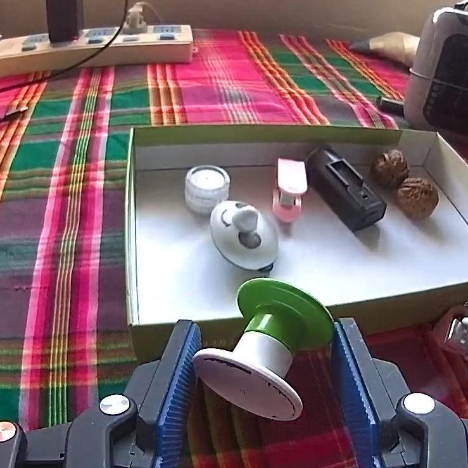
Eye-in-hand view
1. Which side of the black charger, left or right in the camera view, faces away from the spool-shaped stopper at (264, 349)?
right
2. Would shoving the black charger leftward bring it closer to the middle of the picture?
yes
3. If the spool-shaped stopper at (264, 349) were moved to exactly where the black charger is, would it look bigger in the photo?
no
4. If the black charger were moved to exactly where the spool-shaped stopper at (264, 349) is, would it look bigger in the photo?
yes
